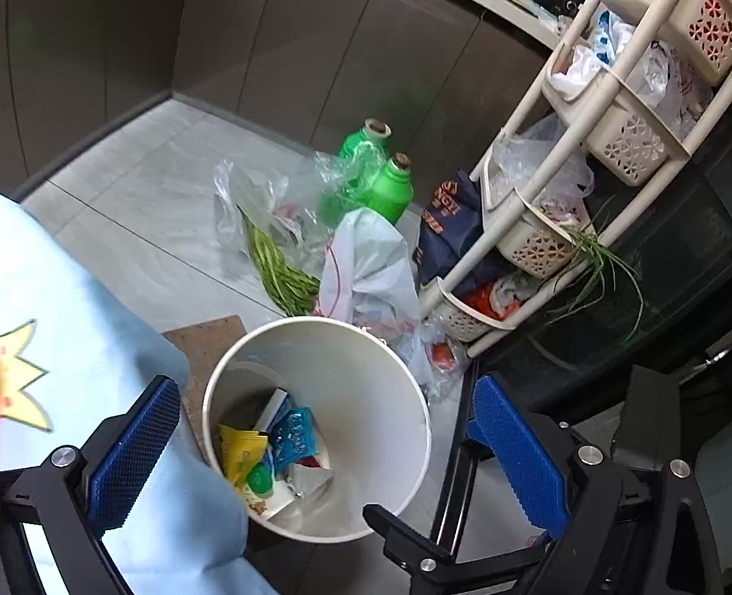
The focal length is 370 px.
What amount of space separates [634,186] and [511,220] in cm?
26.9

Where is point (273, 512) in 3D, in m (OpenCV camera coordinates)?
(-0.105, 0.262, 0.382)

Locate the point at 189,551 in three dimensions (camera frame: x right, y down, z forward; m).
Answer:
(-0.075, 0.117, 0.123)

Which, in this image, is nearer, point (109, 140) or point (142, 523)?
point (142, 523)

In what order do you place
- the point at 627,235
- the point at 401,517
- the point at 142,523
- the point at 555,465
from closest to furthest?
the point at 555,465, the point at 142,523, the point at 627,235, the point at 401,517

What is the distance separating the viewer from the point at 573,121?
1.597 ft

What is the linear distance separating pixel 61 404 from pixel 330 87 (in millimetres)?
1140

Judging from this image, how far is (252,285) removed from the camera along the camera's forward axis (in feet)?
2.91

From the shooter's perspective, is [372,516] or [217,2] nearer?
[372,516]

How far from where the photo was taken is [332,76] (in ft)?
3.24

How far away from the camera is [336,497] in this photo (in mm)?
409

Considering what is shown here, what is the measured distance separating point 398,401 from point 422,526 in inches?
22.23

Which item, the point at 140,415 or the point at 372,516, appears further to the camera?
the point at 372,516

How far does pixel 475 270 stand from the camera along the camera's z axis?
0.82 metres

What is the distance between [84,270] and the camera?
17.3 centimetres

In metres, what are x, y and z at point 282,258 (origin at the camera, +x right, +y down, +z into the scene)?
(-0.208, -0.096, 0.901)

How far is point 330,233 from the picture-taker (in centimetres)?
82.0

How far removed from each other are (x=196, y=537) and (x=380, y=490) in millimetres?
232

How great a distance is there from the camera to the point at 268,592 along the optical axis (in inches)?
6.27

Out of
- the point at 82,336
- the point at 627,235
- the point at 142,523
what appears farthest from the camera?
the point at 627,235

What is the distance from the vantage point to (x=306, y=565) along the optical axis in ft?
1.90

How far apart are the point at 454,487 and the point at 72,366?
0.83m

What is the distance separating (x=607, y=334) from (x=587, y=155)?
0.37 metres
